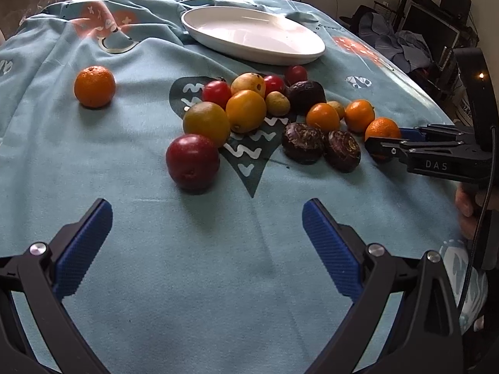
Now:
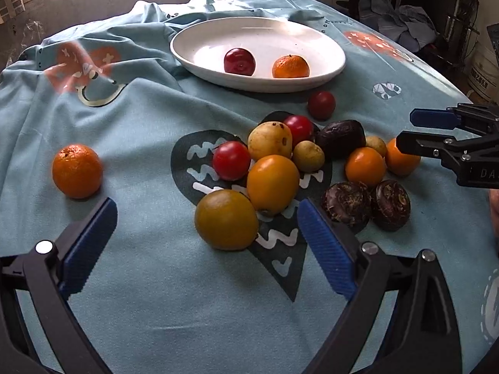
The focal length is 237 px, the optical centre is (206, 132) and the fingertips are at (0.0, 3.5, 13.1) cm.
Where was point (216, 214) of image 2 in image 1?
[201, 113]
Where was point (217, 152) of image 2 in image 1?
[207, 85]
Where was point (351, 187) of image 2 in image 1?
[308, 126]
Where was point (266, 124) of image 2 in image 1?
[247, 73]
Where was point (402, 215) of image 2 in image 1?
[350, 155]
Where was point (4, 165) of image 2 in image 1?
[27, 82]
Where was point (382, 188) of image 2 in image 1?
[334, 132]
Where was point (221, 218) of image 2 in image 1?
[203, 117]
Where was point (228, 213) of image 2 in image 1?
[209, 114]
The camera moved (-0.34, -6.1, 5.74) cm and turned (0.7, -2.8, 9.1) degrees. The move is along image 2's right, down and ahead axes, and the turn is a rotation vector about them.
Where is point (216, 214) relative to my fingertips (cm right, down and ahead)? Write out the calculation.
Match in image 1: (201, 113)
Lens distortion: small
Without the rotation = (201, 113) rotated by (-0.7, 2.8, -9.1) degrees = (210, 116)
Shift in y = 116 - 214 = -98 px
Pixels from centre = 116 - 132 = -16 px
Depth = (focal length · move down - pixels from centre · move ahead) / shift = (237 · (-6.1) - (-16) · 5.74) / (-98) = (-1445.7 - (-91.84)) / (-98) = -1353.86 / (-98) = 13.8 cm
Right of the camera ≈ 0.6 cm
Down from the camera ≈ 5.0 cm
Offset = (right, down, depth) - fingertips = (0.6, 5.0, 13.8) - (0.0, 3.5, 13.1) = (0.6, 1.5, 0.7) cm
Between the fingers? maybe
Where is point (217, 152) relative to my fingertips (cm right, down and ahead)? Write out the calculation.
Match in image 1: (207, 85)
Lens distortion: small
Without the rotation = (207, 85) rotated by (-0.7, 2.8, -9.1) degrees = (211, 87)
Shift in y = 87 - 152 = -65 px
Pixels from centre = 87 - 132 = -45 px
Depth = (focal length · move down - pixels from centre · move ahead) / shift = (237 · (-6.1) - (-45) · 5.74) / (-65) = (-1445.7 - (-258.3)) / (-65) = -1187.4 / (-65) = 18.3 cm
Right of the camera = (x - centre x) · depth / focal length = (217 - 206) · 18.3 / 237 = 0.8 cm
Down from the camera = (y - centre y) · depth / focal length = (152 - 132) · 18.3 / 237 = 1.5 cm
Offset = (right, down, depth) - fingertips = (0.8, 1.5, 18.3) - (0.0, 3.5, 13.1) = (0.8, -2.0, 5.2) cm
Between the fingers? no
